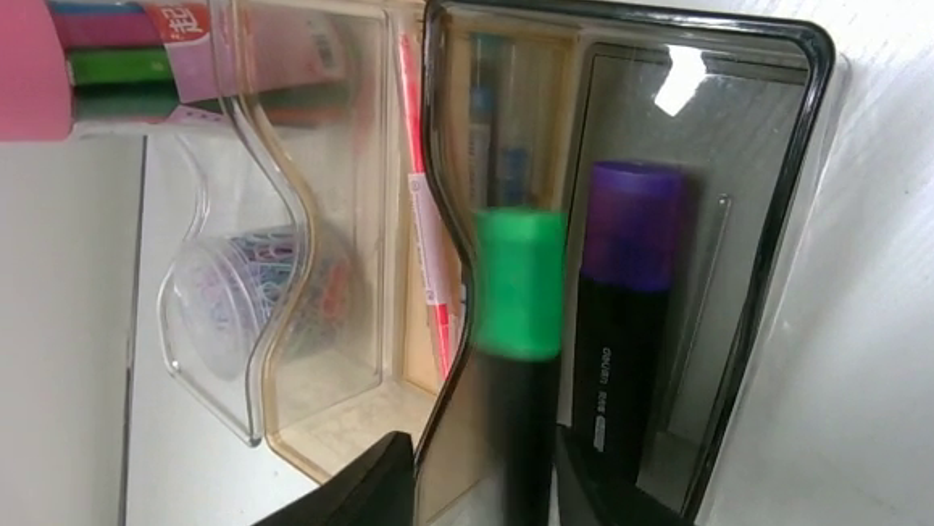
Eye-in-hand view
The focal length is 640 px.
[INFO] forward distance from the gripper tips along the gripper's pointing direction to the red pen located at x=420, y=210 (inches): 4.3
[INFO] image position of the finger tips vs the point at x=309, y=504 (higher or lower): higher
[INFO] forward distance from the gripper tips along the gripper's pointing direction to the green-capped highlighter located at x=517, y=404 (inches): 0.8
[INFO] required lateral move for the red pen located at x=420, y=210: left
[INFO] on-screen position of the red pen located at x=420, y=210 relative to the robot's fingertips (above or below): above
